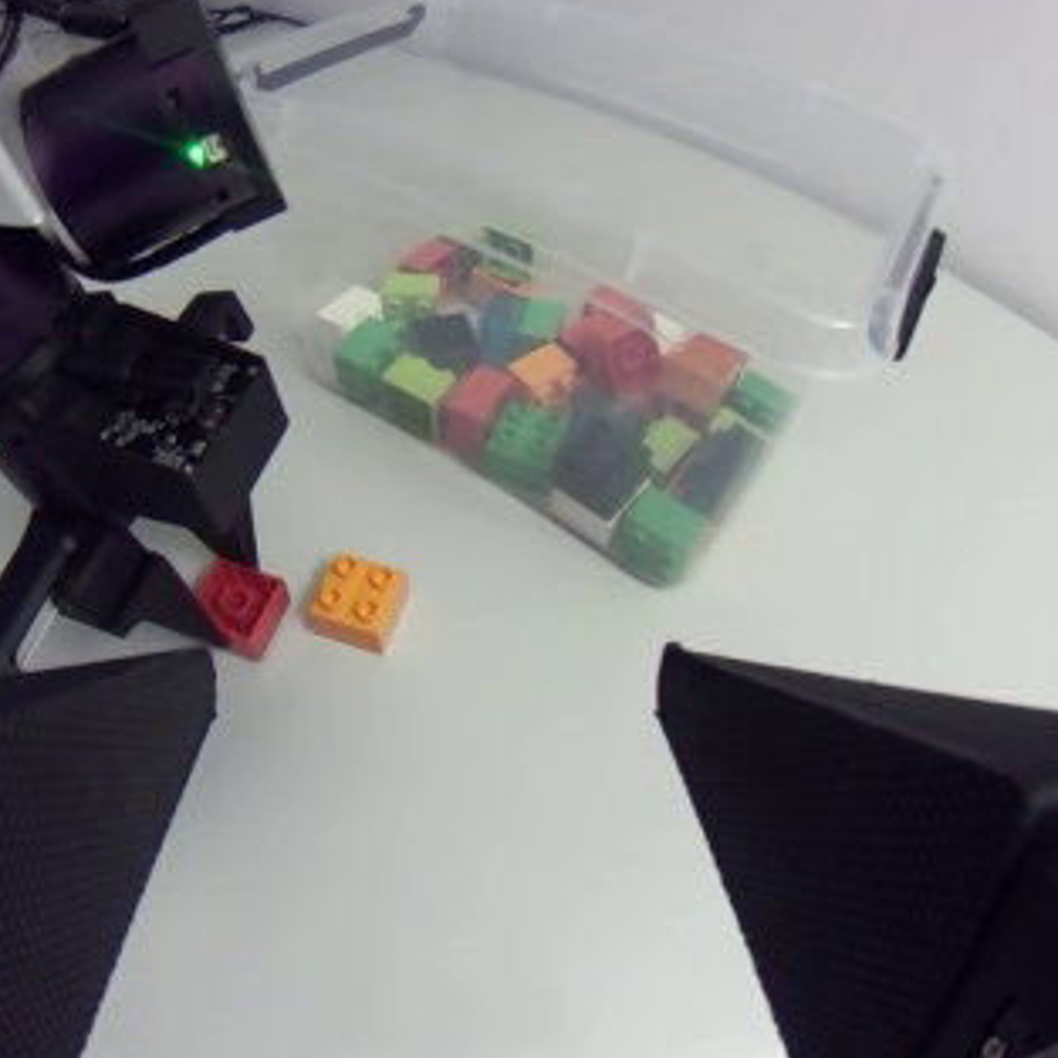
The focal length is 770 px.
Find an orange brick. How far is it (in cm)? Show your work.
Position in the image: (353, 610)
Endpoints: (316, 588), (396, 615)
Apparent span = sqrt((396 - 316)^2 + (615 - 588)^2) = 84 px
Physical span: about 3.4 cm
Distance = focal length * physical span / apparent span = 770 * 3.4 / 84 = 31.2 cm
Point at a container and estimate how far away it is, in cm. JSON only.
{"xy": [606, 241], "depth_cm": 20.2}
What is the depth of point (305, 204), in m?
0.307
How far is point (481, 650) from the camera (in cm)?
31.3
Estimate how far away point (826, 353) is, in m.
0.181
